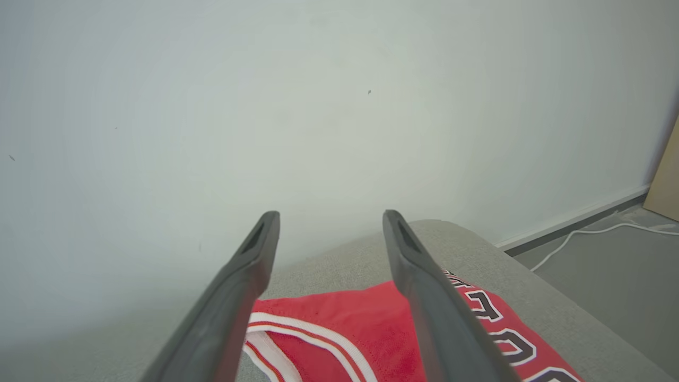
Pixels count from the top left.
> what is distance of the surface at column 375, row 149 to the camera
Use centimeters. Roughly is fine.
Somewhere near 50 centimeters.
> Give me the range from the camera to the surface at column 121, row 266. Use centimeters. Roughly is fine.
47 centimeters from the camera.
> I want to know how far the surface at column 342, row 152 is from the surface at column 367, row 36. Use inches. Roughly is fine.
Best guess: 8 inches.
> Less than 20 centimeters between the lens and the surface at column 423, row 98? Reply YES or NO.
NO
